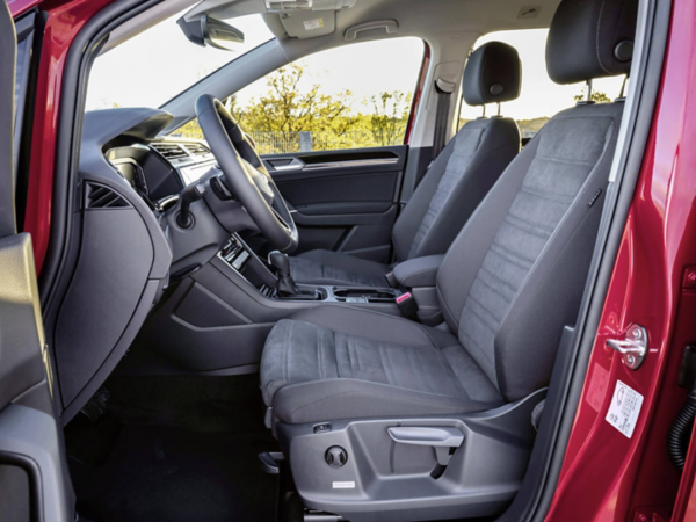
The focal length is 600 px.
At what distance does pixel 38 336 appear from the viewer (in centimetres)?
80

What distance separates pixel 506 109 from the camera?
2.77m

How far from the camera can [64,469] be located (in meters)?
0.81

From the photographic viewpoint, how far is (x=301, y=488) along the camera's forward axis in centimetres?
141

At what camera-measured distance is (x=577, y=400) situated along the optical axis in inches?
44.1

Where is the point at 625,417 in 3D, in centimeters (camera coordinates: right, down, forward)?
(47, 27, 103)

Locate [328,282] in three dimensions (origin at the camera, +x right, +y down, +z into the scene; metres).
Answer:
(-0.09, 0.09, 2.63)

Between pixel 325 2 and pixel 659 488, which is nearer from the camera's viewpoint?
pixel 659 488

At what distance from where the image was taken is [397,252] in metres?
3.25

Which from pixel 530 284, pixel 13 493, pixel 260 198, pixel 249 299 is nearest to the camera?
pixel 13 493

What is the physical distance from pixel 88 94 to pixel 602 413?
1.14m

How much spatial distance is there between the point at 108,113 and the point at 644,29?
120 cm

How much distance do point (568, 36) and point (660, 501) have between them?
41.4 inches

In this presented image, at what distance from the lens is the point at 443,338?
1.96 meters

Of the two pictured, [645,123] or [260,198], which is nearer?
[645,123]

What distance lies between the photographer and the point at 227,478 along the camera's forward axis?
1.88 metres

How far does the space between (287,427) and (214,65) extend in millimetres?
2077

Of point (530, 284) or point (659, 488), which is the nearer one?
point (659, 488)

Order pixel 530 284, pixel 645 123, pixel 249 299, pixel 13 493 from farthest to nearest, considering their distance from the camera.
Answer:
pixel 249 299, pixel 530 284, pixel 645 123, pixel 13 493

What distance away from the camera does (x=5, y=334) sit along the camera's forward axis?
0.71m

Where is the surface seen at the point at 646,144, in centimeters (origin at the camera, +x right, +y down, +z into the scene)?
(49, -19, 100)

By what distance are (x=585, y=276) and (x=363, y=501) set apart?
716mm

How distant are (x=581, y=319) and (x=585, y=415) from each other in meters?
0.18
